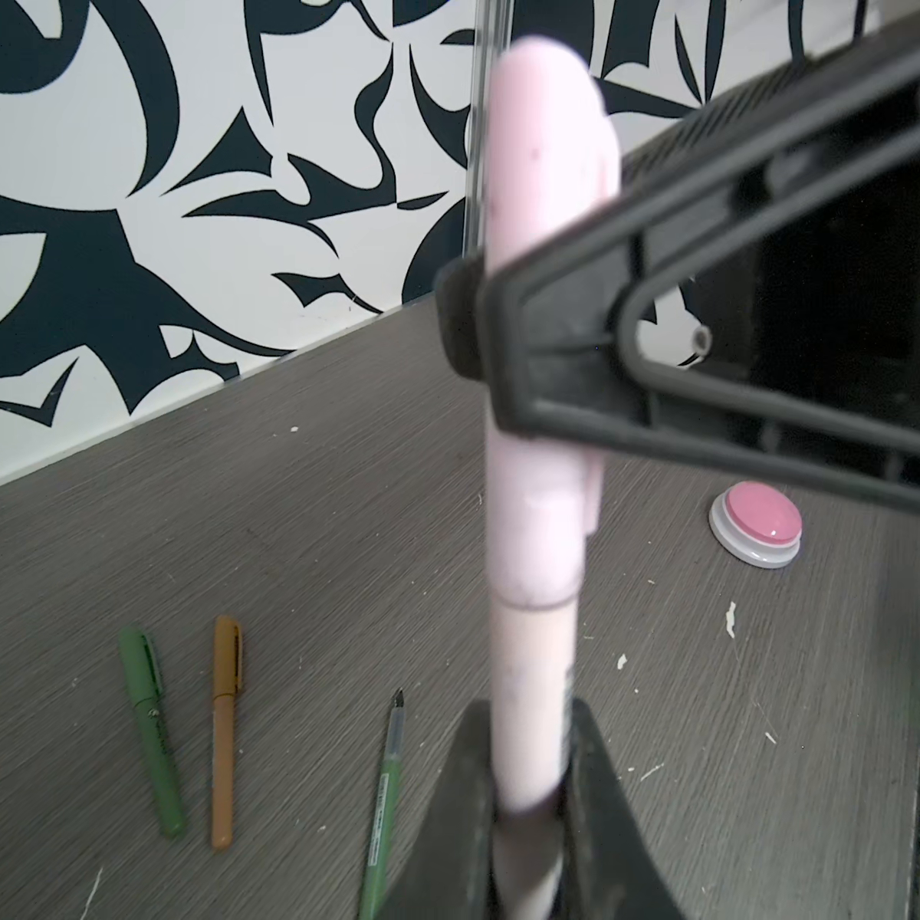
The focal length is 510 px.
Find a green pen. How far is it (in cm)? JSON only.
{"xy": [139, 656], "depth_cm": 34.7}
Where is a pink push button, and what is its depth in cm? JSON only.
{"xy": [752, 515], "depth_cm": 49.6}
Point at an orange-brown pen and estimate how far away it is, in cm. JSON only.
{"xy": [225, 627], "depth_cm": 36.9}
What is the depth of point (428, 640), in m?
0.395
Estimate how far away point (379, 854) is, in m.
0.296
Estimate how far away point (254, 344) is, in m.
0.628
